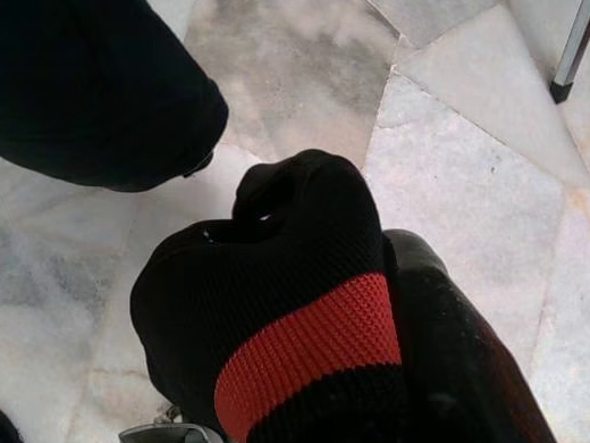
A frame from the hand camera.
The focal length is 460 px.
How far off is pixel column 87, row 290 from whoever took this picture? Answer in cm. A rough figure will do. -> 57 centimeters
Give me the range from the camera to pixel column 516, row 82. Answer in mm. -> 702 millimeters
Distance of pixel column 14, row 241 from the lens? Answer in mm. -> 567 millimeters
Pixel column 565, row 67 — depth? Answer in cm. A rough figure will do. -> 68 centimeters
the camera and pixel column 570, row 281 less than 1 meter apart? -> yep
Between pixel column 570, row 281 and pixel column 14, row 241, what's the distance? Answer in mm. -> 774 millimeters
